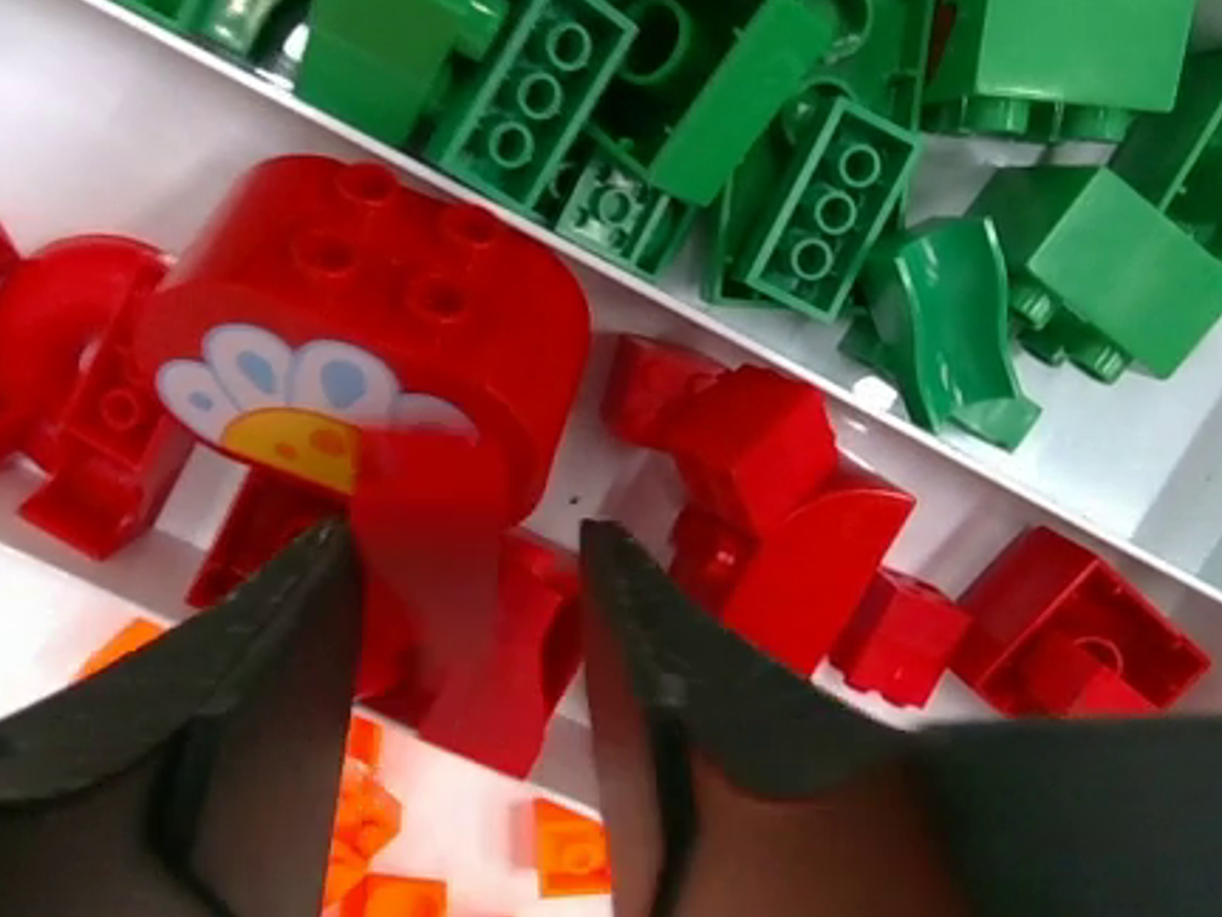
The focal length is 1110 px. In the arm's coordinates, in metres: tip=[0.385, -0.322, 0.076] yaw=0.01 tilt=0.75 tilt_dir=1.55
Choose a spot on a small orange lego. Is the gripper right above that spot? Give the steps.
Small orange lego: pixel (569, 841)
Spot straight below the gripper: (462, 538)
Error right in the picture ≈ 0.018 m
Error up in the picture ≈ -0.072 m
Picture right, in the arm's axes = (cos(yaw), sin(yaw)) = (cos(0.01), sin(0.01)) = (1.000, 0.010)
Picture up, in the arm's axes = (-sin(yaw), cos(yaw)) = (-0.010, 1.000)
Move = error right × picture right + error up × picture up = 0.018 × (1.000, 0.010) + (-0.072) × (-0.010, 1.000) = (0.019, -0.072) m
Goal = tip + move = (0.385, -0.322) + (0.019, -0.072) = (0.404, -0.394) m
Length of the move = √(0.019² + (-0.072)²) = 0.074 m
Lined up (within 0.02 m)? 0.074 ≥ 0.02, so no
